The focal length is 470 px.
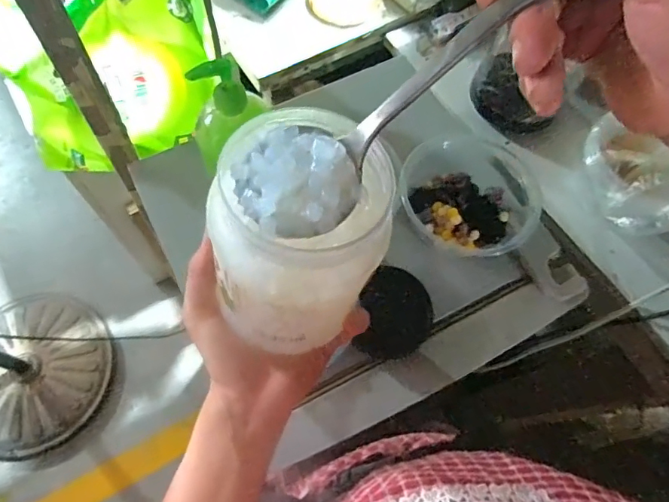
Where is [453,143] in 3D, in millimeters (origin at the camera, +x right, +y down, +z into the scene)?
(135, -124, 557)

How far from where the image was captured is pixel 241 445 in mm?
310

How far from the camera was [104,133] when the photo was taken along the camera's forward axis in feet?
1.80

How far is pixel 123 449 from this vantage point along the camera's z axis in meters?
1.21

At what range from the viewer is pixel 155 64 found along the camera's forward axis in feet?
1.96

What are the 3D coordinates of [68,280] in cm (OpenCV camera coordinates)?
(-80.6, 9.0, 137.2)

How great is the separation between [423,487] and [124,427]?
116.6 centimetres

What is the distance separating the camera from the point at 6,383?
3.736 ft

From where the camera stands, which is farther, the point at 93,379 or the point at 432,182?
the point at 93,379

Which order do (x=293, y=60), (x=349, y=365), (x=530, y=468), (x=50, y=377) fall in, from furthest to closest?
(x=50, y=377), (x=293, y=60), (x=349, y=365), (x=530, y=468)

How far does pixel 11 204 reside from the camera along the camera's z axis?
1.42m

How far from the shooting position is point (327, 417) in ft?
1.47

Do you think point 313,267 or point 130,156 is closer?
point 313,267

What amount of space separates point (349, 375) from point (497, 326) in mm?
168

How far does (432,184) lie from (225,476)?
362mm

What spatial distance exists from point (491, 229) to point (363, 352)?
19.1 cm

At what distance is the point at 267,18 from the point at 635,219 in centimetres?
57.7

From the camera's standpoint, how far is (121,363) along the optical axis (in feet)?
4.10

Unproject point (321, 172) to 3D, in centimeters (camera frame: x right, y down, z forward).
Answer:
(-0.7, -3.7, 22.6)

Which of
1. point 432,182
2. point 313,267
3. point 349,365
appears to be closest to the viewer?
point 313,267

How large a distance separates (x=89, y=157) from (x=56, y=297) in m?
0.85

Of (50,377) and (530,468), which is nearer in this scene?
(530,468)

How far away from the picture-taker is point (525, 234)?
511 millimetres
